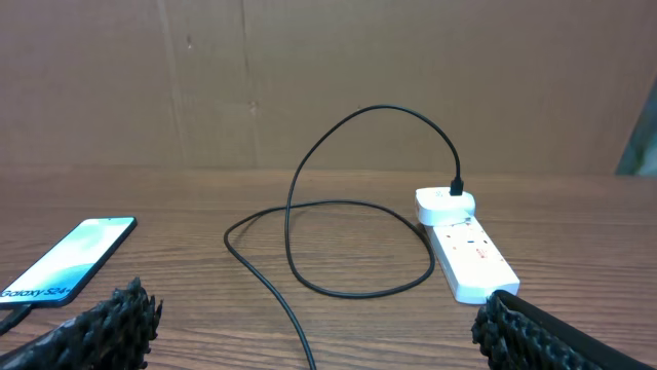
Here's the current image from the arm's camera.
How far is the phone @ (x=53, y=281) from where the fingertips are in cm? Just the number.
40.0
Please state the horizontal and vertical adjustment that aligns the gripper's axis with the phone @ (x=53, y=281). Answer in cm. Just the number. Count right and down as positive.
-29.5, 17.3
